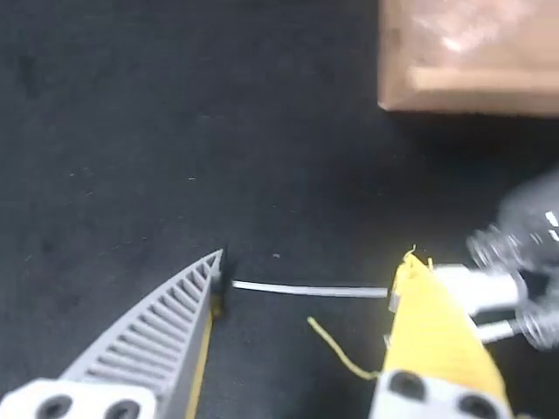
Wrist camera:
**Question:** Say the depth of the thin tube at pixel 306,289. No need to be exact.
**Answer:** 8 inches

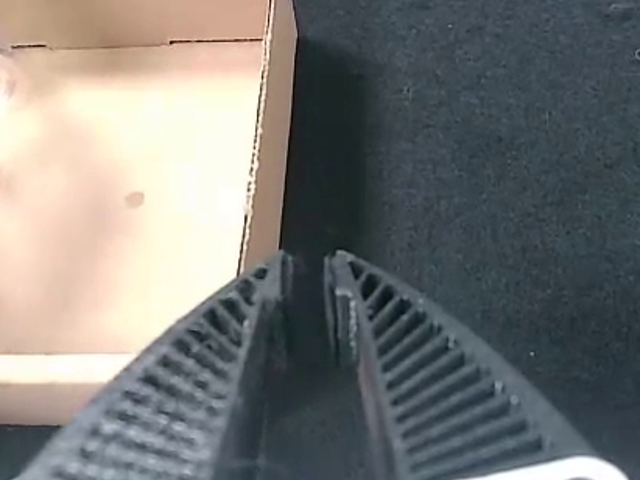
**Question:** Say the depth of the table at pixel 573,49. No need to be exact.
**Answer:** 10 inches

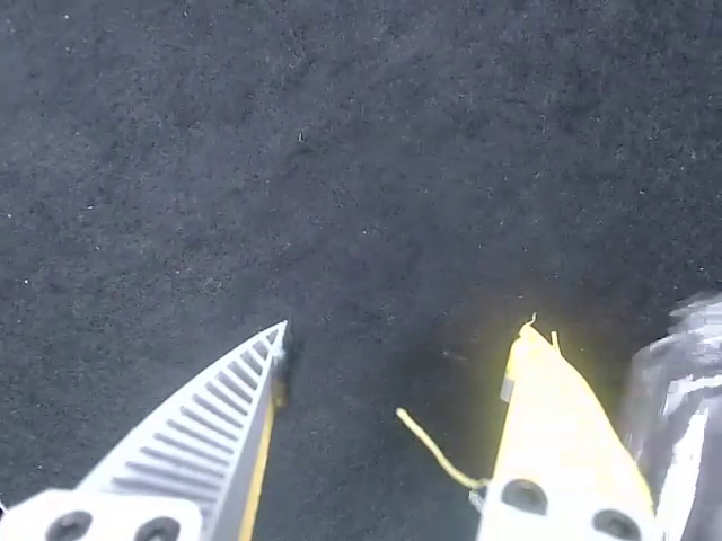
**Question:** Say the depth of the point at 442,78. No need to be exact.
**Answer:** 8 inches

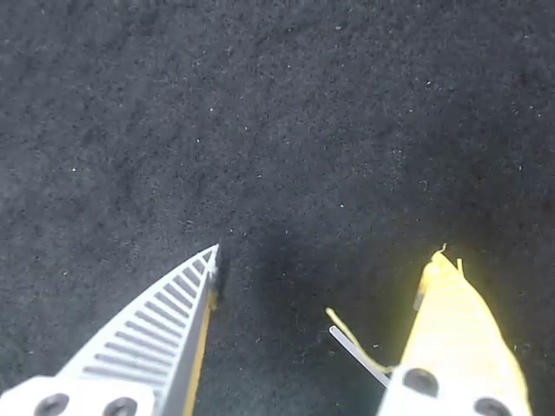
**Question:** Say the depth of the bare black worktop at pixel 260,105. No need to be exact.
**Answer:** 6 inches

